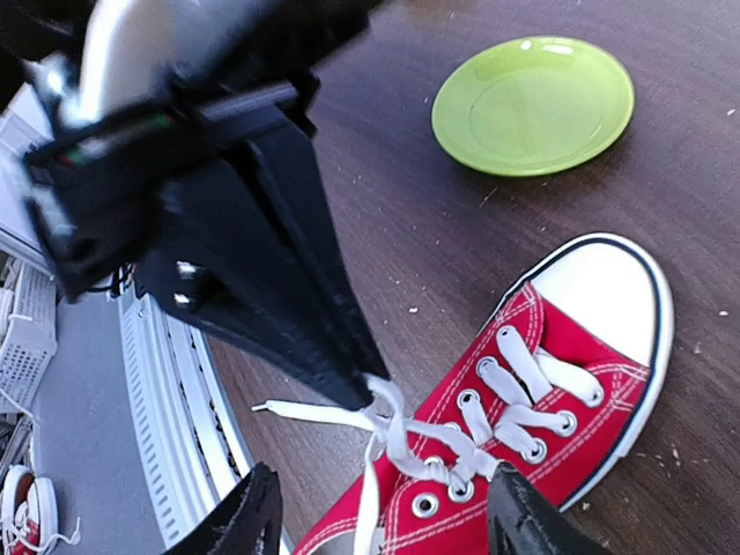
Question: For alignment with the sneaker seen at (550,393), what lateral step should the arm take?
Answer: 7 cm right

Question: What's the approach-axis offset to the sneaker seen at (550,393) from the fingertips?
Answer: 5 cm

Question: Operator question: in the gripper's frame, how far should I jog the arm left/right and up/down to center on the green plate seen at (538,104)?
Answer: 12 cm right, then 10 cm up

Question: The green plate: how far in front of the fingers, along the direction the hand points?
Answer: 22 cm

